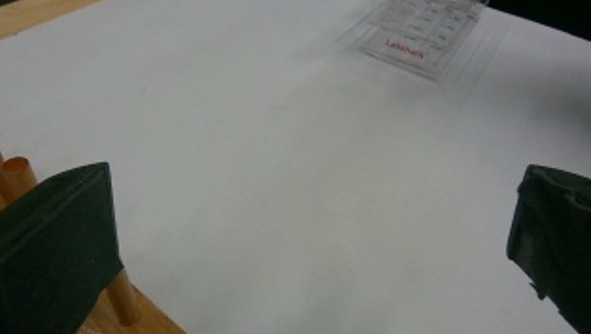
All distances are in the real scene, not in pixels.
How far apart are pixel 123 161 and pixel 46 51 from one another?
0.158 meters

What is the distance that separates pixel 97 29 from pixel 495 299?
0.394m

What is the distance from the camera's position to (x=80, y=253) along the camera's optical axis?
2.84 inches

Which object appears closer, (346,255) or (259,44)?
(346,255)

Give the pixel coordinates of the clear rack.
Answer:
[437,2]

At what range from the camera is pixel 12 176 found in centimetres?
16.6

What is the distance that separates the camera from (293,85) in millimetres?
357

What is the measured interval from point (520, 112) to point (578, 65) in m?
0.132

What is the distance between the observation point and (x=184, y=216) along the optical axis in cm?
24.9

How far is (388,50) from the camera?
1.312 ft

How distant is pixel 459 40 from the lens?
41.8 cm

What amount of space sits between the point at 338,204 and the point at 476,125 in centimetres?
15.6

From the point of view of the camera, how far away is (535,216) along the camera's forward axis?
81mm

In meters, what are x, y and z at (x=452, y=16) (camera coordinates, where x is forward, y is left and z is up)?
(0.365, -0.137, 0.133)

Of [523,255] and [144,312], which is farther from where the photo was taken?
[144,312]

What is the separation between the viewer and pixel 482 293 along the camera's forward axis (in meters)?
0.239

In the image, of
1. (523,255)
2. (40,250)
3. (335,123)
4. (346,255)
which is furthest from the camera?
(335,123)

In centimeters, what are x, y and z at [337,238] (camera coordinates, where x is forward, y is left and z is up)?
(25.3, -2.5, -4.4)
